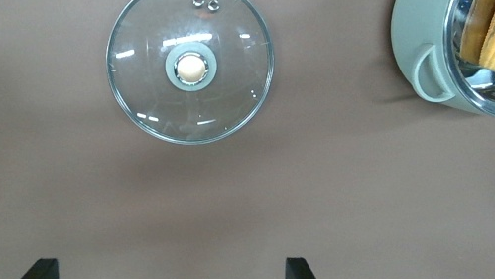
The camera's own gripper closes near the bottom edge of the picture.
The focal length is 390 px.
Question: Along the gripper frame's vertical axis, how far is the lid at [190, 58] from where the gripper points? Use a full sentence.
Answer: The up/down move of the end effector in its own frame that lines it up with the lid at [190, 58] is 11.5 cm up.

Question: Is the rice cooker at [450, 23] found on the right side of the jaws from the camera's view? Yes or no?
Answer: yes

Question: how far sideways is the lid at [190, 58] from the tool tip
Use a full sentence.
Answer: The off-center distance of the lid at [190, 58] from the gripper centerline is 0.1 cm right.

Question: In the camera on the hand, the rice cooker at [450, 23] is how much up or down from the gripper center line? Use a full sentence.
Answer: In the end effector frame, the vertical misalignment between the approach axis and the rice cooker at [450, 23] is 14.9 cm up.

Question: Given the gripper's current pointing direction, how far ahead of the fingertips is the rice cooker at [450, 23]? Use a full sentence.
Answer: Depth-wise, along the approach, the rice cooker at [450, 23] lies in front of the fingers by 27.8 cm.

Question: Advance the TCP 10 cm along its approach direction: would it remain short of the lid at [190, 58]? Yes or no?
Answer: yes

